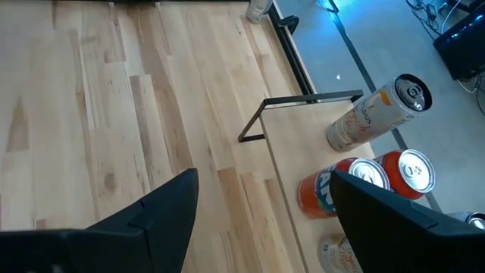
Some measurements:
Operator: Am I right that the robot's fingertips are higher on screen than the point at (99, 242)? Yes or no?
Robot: yes
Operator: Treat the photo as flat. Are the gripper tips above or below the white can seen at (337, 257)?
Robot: above
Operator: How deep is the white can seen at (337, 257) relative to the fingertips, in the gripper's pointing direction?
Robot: 14.0 centimetres
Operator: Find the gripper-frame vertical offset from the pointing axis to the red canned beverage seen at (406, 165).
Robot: down 8.2 centimetres
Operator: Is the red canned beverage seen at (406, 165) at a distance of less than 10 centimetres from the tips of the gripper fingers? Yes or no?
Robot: no
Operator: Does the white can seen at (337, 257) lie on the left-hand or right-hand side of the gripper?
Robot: right
